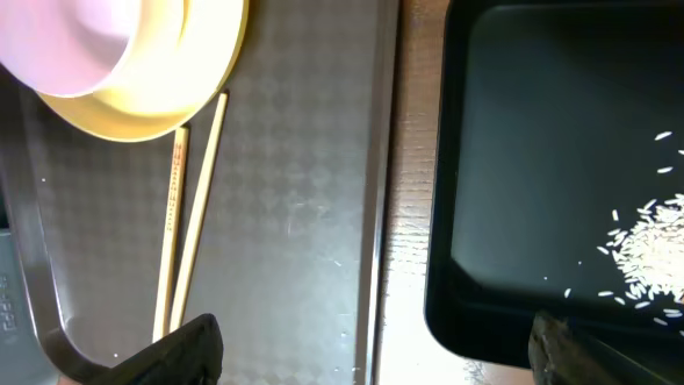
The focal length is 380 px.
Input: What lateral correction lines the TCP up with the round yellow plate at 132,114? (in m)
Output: Left: 0.159 metres
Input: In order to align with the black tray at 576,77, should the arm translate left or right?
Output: Right
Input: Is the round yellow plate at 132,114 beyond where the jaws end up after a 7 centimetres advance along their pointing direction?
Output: Yes
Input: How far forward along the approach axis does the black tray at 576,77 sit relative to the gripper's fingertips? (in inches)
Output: Approx. 5.0 inches
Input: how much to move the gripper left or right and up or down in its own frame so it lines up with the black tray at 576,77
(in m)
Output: Right: 0.103 metres / up: 0.053 metres
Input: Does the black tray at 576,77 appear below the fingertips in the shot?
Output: No
